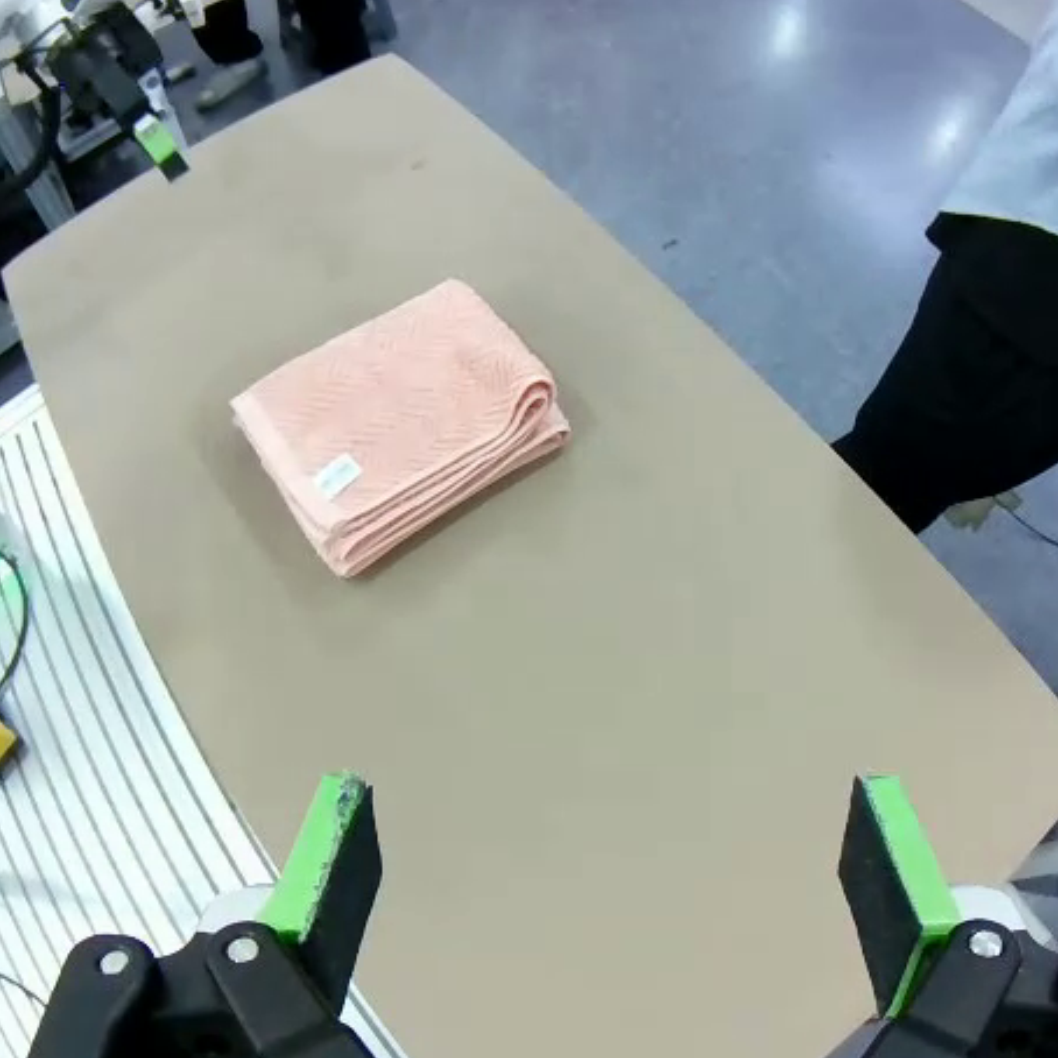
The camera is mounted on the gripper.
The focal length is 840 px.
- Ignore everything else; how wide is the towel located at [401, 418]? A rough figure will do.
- About 0.24 metres, judging by the image.
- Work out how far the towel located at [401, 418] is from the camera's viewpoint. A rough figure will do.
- Roughly 0.69 metres.
